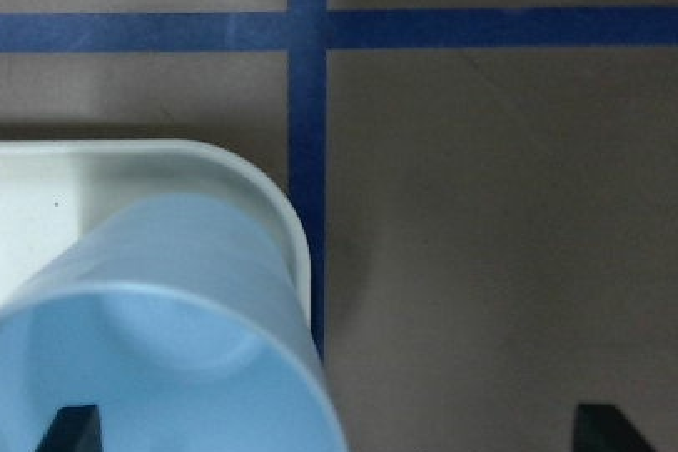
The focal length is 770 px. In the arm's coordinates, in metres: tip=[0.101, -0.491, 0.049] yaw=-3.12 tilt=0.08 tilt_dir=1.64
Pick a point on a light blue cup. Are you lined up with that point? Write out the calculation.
Light blue cup: pixel (167, 322)
Where the gripper would land: (344, 420)
Error right in the image ≈ -0.044 m
Error up in the image ≈ -0.001 m
Image right, in the arm's axes = (cos(yaw), sin(yaw)) = (cos(-3.12), sin(-3.12)) = (-1.000, -0.022)
Image up, in the arm's axes = (-sin(yaw), cos(yaw)) = (0.022, -1.000)
Move = error right · image right + error up · image up = -0.044 · (-1.000, -0.022) + (-0.001) · (0.022, -1.000) = (0.044, 0.002) m
New position = tip + move = (0.101, -0.491) + (0.044, 0.002) = (0.145, -0.489) m
Distance to move = √(0.044² + 0.002²) = 0.044 m
Lined up (within 0.02 m)? 0.044 ≥ 0.02, so no
